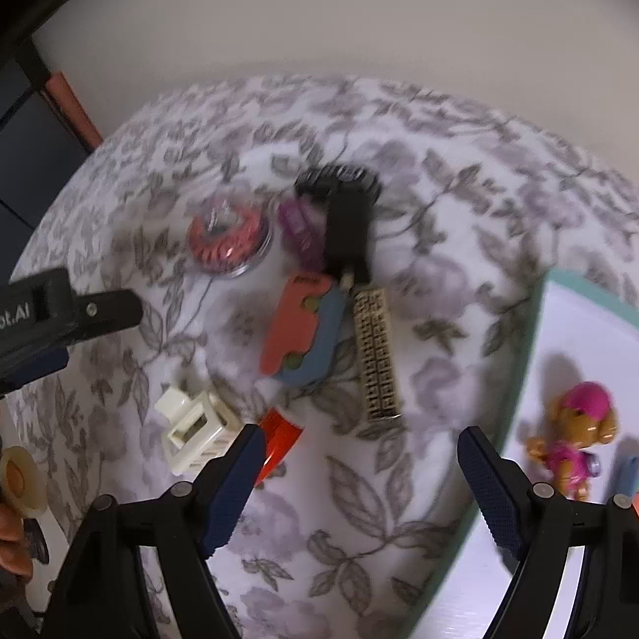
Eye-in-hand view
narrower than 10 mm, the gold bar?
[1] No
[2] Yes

1

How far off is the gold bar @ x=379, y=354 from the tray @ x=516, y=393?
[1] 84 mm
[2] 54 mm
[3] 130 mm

1

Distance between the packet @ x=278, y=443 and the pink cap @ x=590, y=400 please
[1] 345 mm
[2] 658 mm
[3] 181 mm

3

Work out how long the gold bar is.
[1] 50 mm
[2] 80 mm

2

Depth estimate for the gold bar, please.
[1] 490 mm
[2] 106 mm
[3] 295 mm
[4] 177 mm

4

